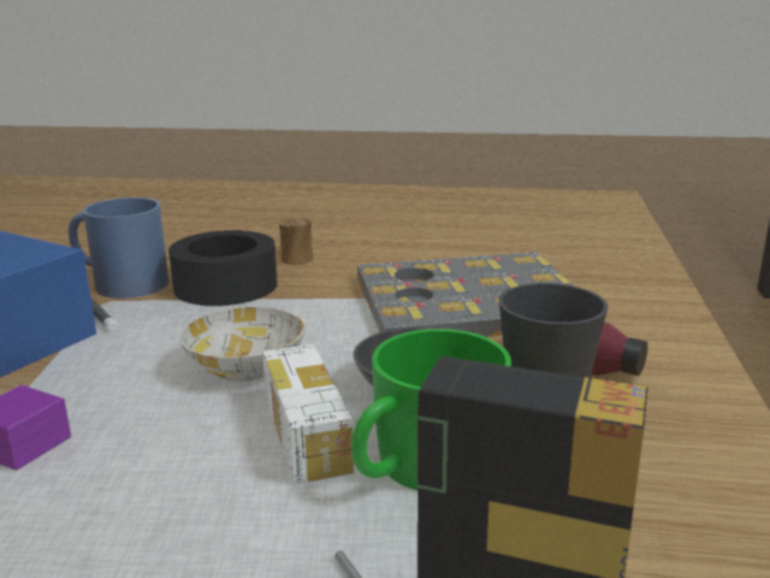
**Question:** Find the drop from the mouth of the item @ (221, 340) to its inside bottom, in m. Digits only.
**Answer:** 0.033

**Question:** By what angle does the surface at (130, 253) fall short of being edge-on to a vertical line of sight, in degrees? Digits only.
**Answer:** 0

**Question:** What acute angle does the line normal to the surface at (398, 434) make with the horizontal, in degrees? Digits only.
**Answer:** 3

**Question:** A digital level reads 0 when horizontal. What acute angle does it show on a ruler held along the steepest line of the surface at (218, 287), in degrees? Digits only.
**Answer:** 90

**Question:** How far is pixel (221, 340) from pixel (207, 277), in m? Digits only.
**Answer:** 0.120

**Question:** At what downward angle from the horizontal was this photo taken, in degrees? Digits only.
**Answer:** 22

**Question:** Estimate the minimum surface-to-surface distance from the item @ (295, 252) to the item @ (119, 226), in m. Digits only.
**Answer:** 0.135

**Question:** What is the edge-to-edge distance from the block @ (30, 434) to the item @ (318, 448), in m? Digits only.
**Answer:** 0.147

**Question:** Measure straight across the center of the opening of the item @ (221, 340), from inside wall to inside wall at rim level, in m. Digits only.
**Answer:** 0.102

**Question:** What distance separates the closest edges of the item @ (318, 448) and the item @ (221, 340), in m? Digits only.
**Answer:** 0.010

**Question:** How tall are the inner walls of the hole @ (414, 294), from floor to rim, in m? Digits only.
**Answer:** 0.010

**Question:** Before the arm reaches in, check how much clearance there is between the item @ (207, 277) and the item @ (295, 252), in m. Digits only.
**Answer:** 0.037

